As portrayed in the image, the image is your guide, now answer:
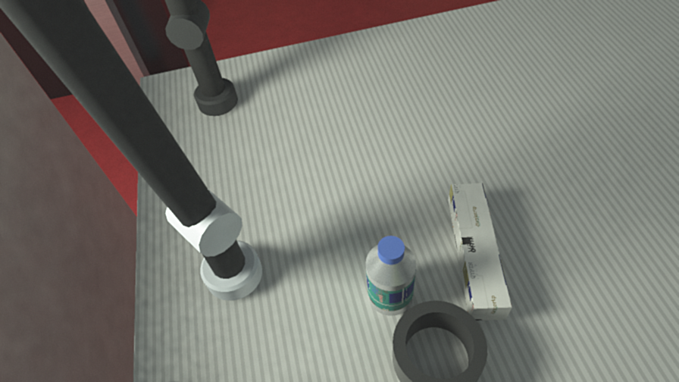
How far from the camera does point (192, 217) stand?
1.675ft

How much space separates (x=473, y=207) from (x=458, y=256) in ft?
0.231

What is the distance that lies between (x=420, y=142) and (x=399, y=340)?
356mm

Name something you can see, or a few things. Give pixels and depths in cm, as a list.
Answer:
- box [478, 253]: 61.7 cm
- bottle [390, 277]: 54.5 cm

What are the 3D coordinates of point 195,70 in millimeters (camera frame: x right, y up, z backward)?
(-242, 202, -804)

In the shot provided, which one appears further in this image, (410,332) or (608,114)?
(608,114)

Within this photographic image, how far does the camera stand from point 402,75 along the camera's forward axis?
89.5 centimetres

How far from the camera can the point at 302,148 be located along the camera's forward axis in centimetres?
80.3

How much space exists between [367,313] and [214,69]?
48.0 cm

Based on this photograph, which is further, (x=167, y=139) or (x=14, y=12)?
(x=167, y=139)

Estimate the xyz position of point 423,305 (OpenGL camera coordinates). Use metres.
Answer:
(0.099, -0.136, -0.571)

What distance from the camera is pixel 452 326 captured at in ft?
1.906

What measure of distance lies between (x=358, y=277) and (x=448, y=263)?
123mm

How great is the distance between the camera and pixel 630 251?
25.36 inches

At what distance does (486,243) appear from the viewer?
624 mm

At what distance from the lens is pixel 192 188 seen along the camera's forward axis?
0.483 metres

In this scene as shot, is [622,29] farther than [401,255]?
Yes

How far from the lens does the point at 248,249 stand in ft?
2.139
